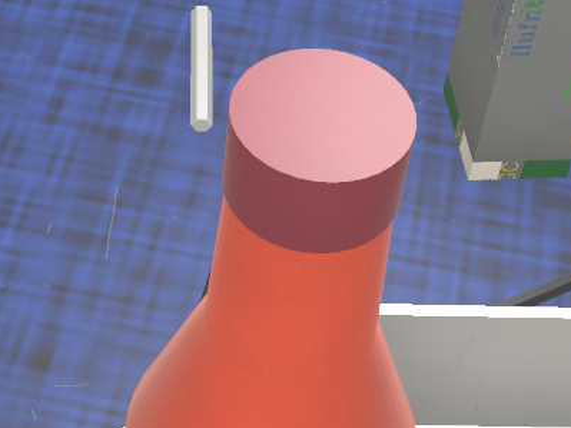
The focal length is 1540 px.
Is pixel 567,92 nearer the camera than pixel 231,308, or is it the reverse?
Pixel 231,308
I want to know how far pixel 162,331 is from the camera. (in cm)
About 49.9 centimetres
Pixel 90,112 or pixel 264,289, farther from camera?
Pixel 90,112
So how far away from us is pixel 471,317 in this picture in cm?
About 44.0 centimetres
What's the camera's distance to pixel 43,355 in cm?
About 48.8 centimetres
